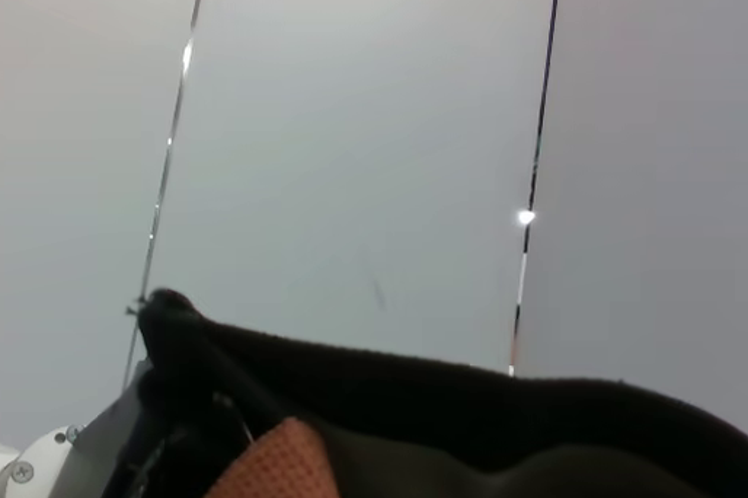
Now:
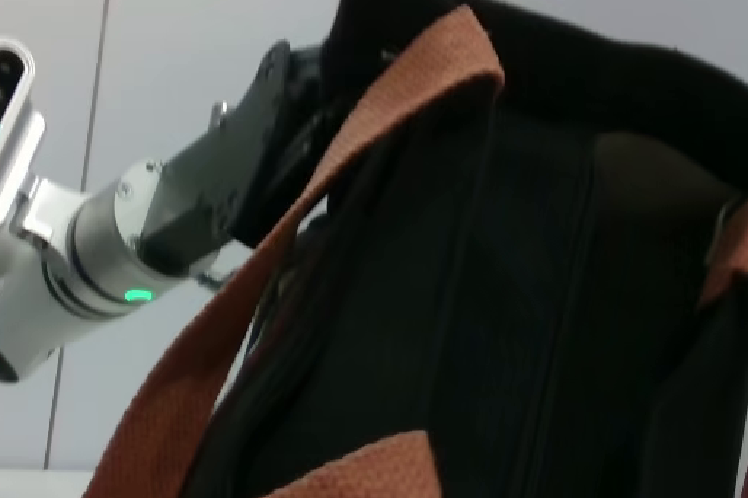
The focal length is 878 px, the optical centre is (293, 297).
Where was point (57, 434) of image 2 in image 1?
out of view
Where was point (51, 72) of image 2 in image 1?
[87, 284]
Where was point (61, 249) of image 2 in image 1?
out of view
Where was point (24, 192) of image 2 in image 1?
out of view
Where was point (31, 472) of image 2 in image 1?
out of view
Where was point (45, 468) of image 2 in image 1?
out of view
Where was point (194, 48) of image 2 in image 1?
[237, 258]
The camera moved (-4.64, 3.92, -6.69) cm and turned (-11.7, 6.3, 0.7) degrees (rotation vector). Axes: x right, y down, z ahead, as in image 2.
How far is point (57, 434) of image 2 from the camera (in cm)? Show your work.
In image 1: out of view, so can't triangulate
Estimated depth ≈ 83.1 cm
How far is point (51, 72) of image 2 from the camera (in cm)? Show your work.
In image 1: (87, 284)
Lens distortion: small
With the camera's turn undone = (87, 284) rotated by (11.7, -6.3, -0.7) degrees = (-26, 101)
Parallax in x = -26 − 51 = -77 px
Pixels from centre = -26 − 293 = -319 px
Depth = (focal length × move right − pixels from centre × move ahead) ÷ parallax = (878 × (-4.64) − (-319) × (-6.69)) ÷ (-77) = (-4073.92 − 2134.11) ÷ (-77) = -6208.03 ÷ (-77) = 80.6 cm
